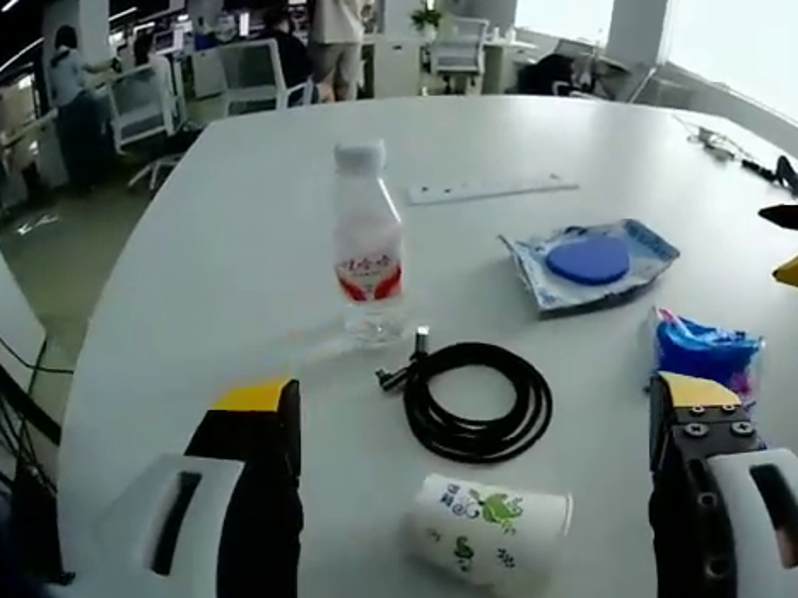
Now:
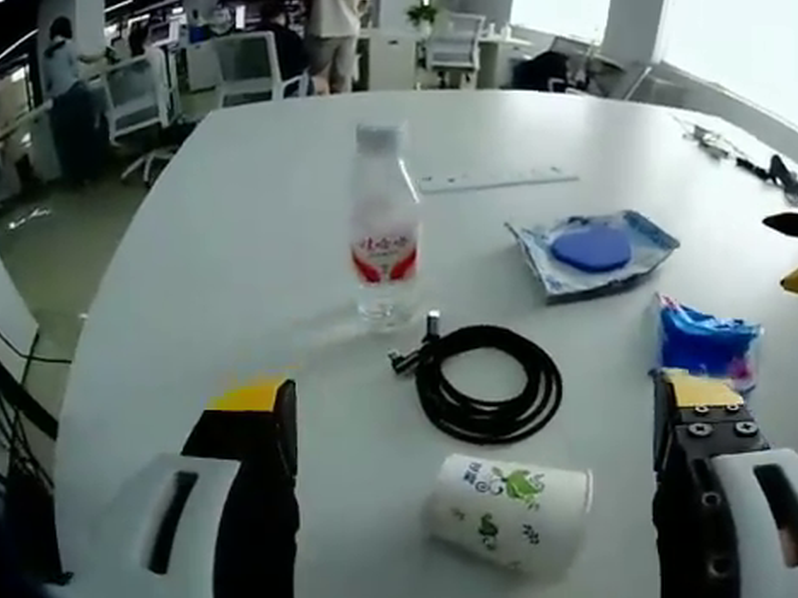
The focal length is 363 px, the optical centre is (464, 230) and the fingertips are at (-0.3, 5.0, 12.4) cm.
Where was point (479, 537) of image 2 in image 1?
[455, 559]
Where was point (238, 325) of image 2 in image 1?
[234, 337]
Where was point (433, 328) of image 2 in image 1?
[421, 346]
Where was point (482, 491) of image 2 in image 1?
[459, 514]
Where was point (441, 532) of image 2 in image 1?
[419, 551]
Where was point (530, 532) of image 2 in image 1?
[505, 556]
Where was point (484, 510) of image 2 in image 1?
[460, 532]
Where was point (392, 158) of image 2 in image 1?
[371, 177]
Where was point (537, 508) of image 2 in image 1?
[513, 532]
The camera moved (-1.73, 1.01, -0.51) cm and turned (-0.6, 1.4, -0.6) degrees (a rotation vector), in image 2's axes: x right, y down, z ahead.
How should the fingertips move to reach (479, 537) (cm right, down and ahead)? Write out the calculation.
Match in image 1: (455, 559)
Lens distortion: too large to triangulate
Depth ~ 13.4 cm
Right of the camera ~ 0.7 cm
Down from the camera ~ 15.6 cm
Offset = (right, down, depth) - fingertips = (0.7, 15.6, 13.4) - (-0.3, 5.0, 12.4) = (1.0, 10.6, 1.0) cm
Between the fingers? no
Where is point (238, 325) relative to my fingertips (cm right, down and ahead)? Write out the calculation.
Match in image 1: (234, 337)
Lens distortion: too large to triangulate
Depth ~ 27.6 cm
Right of the camera ~ -20.7 cm
Down from the camera ~ 8.7 cm
Offset = (right, down, depth) - fingertips = (-20.7, 8.7, 27.6) - (-0.3, 5.0, 12.4) = (-20.4, 3.7, 15.2) cm
Between the fingers? no
